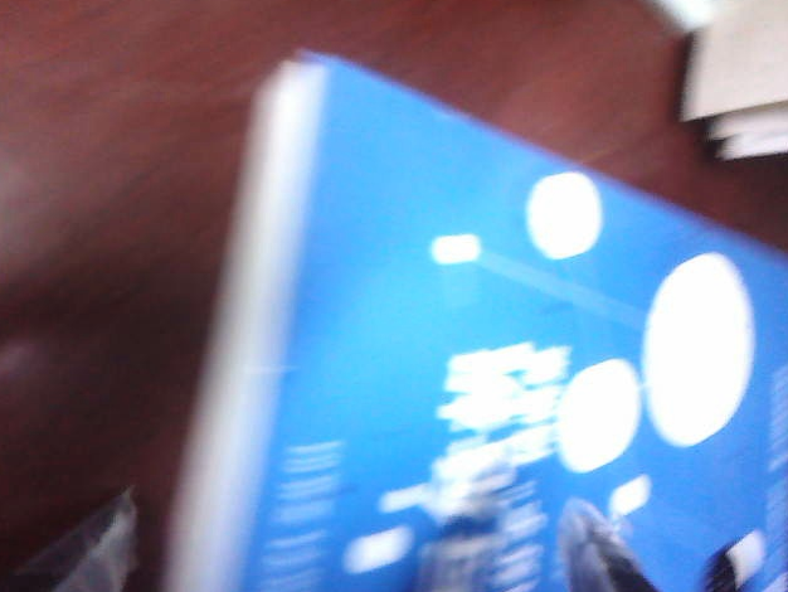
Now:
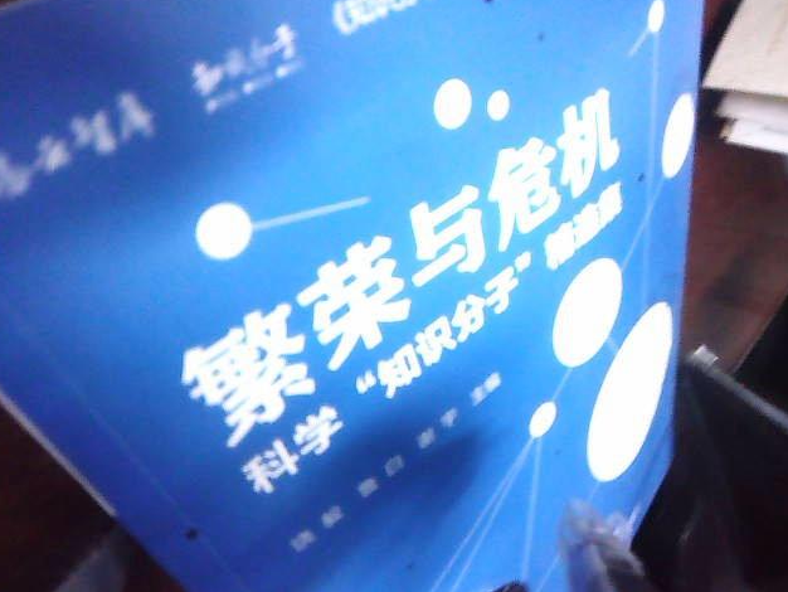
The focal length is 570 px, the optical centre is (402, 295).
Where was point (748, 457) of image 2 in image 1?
out of view
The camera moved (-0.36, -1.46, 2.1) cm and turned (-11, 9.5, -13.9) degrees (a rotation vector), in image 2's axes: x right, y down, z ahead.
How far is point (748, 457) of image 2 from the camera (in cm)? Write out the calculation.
Same point in image 1: out of view, so can't triangulate
Depth ≈ 21.1 cm
